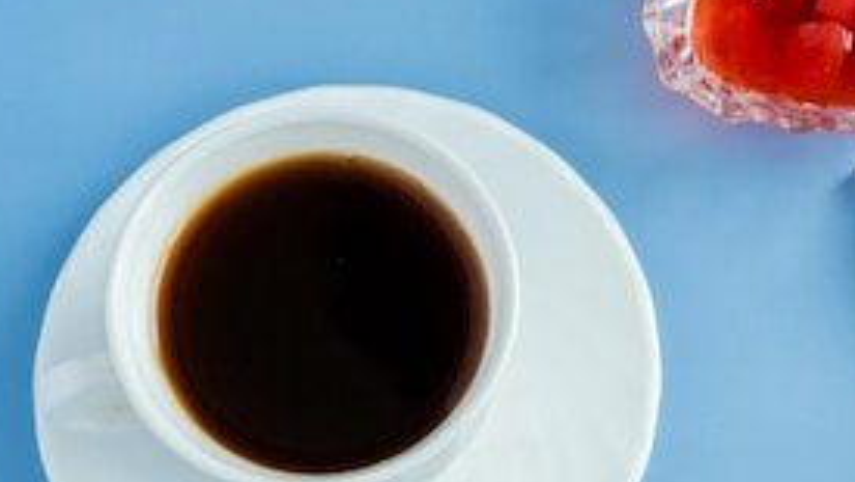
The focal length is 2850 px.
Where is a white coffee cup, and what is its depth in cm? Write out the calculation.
Position in the image: (203, 191)
Opposite edges: (41, 390), (495, 203)
Apparent size = √((495 − 41)² + (390 − 203)²) = 491 px
Physical size ≈ 10.4 cm
Depth = focal length × physical size ÷ apparent size = 2850 × 10.4 ÷ 491 = 60.4 cm
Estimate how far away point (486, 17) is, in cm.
69.5
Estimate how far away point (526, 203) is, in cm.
65.5
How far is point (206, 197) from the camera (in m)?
0.613
